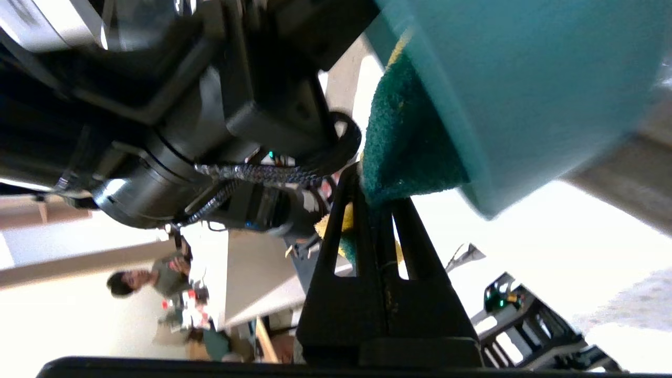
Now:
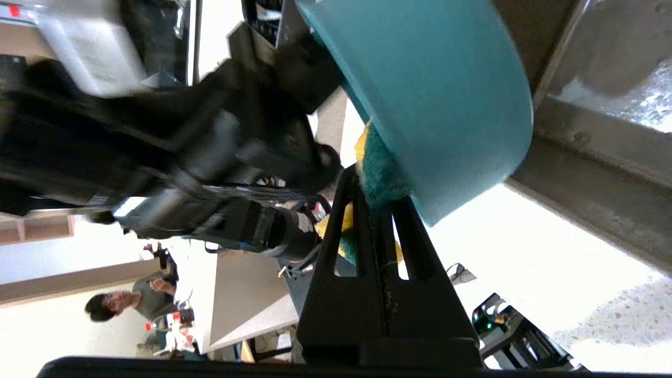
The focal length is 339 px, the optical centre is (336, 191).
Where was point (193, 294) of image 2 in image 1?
[207, 273]
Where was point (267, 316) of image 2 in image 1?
[280, 294]
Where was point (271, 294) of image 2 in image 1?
[282, 272]
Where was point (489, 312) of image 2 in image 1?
[502, 289]
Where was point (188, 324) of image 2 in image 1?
[203, 302]
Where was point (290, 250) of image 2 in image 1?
[296, 229]
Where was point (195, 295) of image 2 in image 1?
[209, 274]
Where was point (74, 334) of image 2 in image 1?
[98, 311]
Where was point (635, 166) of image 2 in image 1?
[667, 136]
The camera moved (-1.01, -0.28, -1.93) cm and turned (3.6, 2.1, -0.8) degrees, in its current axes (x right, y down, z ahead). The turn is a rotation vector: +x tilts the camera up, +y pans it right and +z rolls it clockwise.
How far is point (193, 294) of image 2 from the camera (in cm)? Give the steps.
In image 1: (207, 273)
Lens distortion: small
Without the rotation = (207, 273) rotated by (-3.6, -2.1, 0.8) degrees = (189, 295)
Disparity in x = 189 − 193 = -4 px, too small to triangulate
Depth ≈ 158.8 cm
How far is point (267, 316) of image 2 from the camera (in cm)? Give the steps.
In image 1: (280, 294)
Lens distortion: small
Without the rotation = (280, 294) rotated by (-3.6, -2.1, 0.8) degrees = (264, 318)
Disparity in x = 264 − 267 = -3 px, too small to triangulate
Depth ≈ 175.2 cm
